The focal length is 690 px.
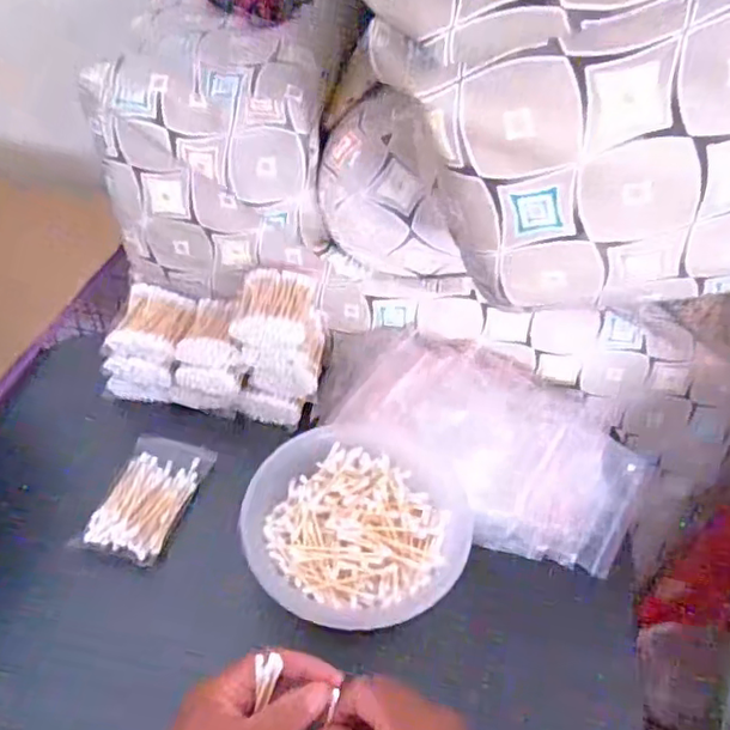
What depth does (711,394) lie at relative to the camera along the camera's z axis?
0.661 meters

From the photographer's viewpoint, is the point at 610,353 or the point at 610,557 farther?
the point at 610,353

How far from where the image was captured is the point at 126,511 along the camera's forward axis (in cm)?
55.7

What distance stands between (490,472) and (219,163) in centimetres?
33.1

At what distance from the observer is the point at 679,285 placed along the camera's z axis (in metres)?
0.420

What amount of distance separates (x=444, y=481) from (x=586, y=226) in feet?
0.862

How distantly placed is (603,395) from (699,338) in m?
0.101

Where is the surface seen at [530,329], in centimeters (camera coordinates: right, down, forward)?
(15.3, -3.2, 63.5)

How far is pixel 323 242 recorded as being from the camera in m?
0.588

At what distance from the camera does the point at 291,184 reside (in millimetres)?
542

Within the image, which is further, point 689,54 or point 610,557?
point 610,557

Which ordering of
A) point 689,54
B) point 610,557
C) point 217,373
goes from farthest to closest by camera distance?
point 217,373 > point 610,557 > point 689,54

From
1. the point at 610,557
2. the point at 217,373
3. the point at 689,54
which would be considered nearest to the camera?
the point at 689,54

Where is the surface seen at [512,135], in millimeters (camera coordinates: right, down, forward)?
(76, -117, 353)

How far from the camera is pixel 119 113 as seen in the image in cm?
52.0

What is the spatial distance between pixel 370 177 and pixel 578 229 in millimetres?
206

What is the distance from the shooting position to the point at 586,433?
0.598 metres

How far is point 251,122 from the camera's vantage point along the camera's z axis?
1.688ft

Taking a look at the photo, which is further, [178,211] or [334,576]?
[178,211]

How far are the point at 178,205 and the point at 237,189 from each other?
71 millimetres

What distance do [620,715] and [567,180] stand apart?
361 millimetres

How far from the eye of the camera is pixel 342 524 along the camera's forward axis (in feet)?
1.674

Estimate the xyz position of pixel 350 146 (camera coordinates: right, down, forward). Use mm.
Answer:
(-11, -166, 526)
